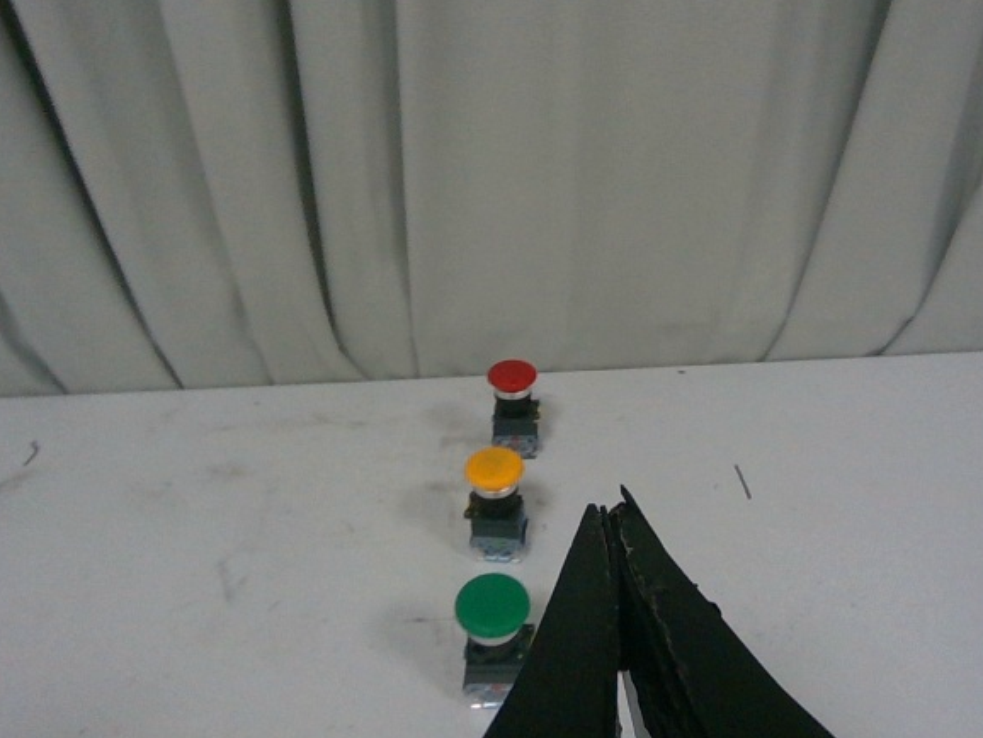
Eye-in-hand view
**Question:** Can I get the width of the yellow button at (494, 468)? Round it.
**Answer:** 4 cm

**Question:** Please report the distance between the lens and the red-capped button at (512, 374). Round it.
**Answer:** 52 cm

